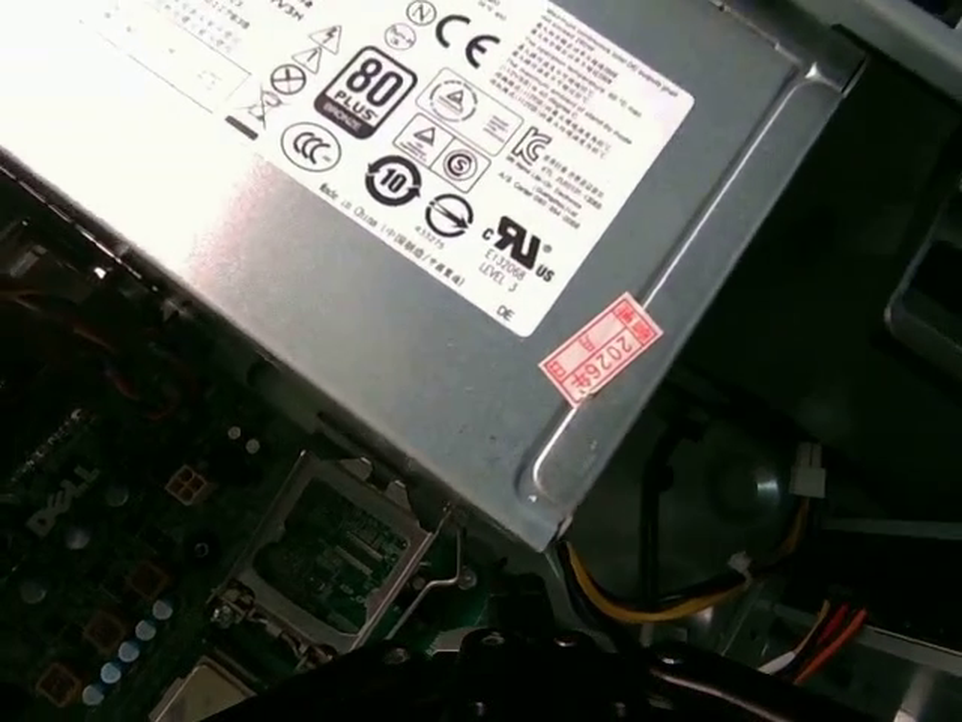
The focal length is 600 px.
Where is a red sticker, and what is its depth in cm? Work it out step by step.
Location: (623, 331)
Edges: (556, 387), (645, 313)
Span in the image = sqrt((645 - 556)**2 + (387 - 313)**2) = 116 px
Actual span ~ 1.5 cm
Distance from the camera = focal length * actual span / span in the image = 600 * 1.5 / 116 = 7.8 cm
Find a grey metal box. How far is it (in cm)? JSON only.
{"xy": [429, 376], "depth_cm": 6.9}
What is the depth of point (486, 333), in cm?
7.1
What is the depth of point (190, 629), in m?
0.186
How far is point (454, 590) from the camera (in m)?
0.197
